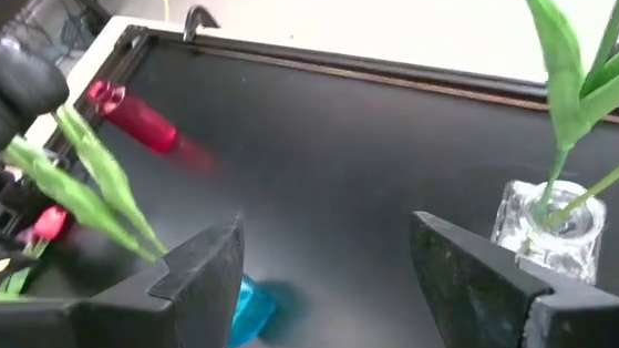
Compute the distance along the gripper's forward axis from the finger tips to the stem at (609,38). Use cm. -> 6.0 cm
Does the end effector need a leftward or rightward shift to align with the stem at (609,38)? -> right
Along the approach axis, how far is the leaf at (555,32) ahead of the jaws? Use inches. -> 2.3 in
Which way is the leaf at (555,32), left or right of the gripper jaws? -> right
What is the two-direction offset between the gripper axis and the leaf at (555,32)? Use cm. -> 9.2 cm to the right, then 5.5 cm up
